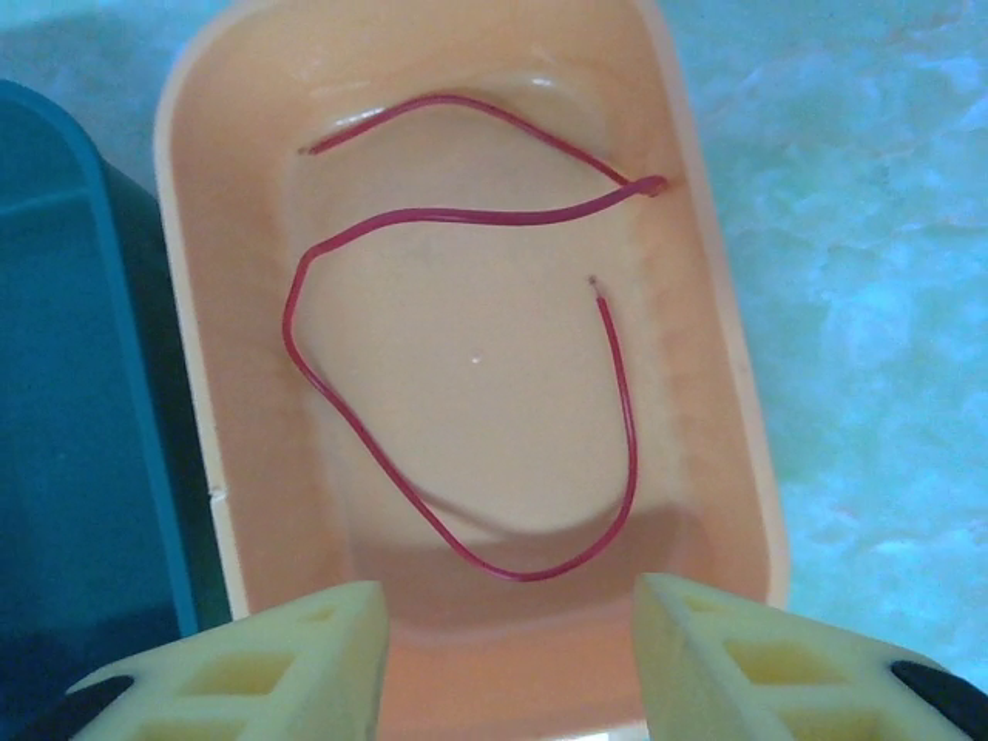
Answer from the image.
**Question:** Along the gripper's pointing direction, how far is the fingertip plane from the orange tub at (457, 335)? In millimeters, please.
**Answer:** Around 155 mm to go.

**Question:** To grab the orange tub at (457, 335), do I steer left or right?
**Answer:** Left, judging by the image.

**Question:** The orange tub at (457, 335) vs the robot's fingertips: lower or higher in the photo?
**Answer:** The orange tub at (457, 335) is higher in the photo.

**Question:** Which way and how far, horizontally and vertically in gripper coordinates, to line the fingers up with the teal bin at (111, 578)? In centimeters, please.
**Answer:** It's 16.2 cm to the left and 10.9 cm down.

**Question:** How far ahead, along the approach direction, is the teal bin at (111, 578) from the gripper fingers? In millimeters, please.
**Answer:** The teal bin at (111, 578): 119 mm.

